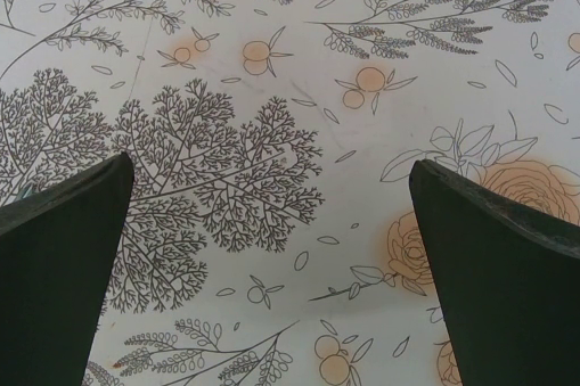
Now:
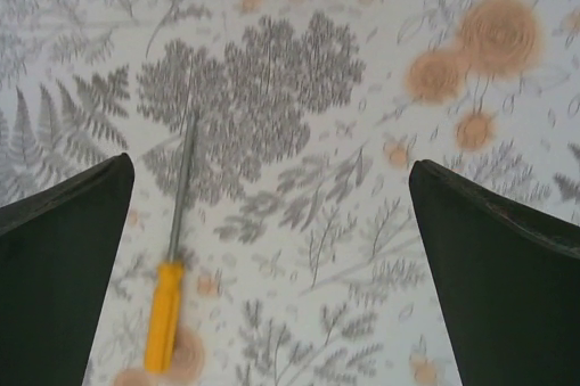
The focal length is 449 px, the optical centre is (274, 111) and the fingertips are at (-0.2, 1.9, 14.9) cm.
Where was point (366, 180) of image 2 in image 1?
out of view
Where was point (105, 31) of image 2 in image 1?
out of view
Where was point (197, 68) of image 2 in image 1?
[69, 121]
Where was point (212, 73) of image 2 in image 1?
[89, 135]
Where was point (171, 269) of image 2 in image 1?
out of view
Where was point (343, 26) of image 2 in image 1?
[307, 132]
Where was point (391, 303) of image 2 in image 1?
out of view
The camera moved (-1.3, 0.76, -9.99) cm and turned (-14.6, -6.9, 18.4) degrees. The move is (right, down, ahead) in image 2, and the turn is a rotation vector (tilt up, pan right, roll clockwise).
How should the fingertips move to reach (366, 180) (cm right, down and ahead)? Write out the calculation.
In image 1: out of view, so can't triangulate
Depth by eye ≈ 26.7 cm
Right of the camera = (x - centre x) · depth / focal length = (366 - 274) · 26.7 / 449 = 5.5 cm
Down from the camera = (y - centre y) · depth / focal length = (180 - 111) · 26.7 / 449 = 4.1 cm
From the fingertips = (right, down, depth) - fingertips = (5.5, 4.1, 26.7) - (-0.2, 1.9, 14.9) = (5.7, 2.2, 11.8) cm
Between the fingers? no
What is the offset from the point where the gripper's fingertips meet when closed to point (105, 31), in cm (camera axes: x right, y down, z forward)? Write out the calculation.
In image 1: out of view, so can't triangulate
Depth by eye ≈ 29.2 cm
Right of the camera = (x - centre x) · depth / focal length = (105 - 274) · 29.2 / 449 = -11.0 cm
Down from the camera = (y - centre y) · depth / focal length = (31 - 111) · 29.2 / 449 = -5.2 cm
From the fingertips = (right, down, depth) - fingertips = (-11.0, -5.2, 29.2) - (-0.2, 1.9, 14.9) = (-10.8, -7.1, 14.3) cm
Between the fingers? no
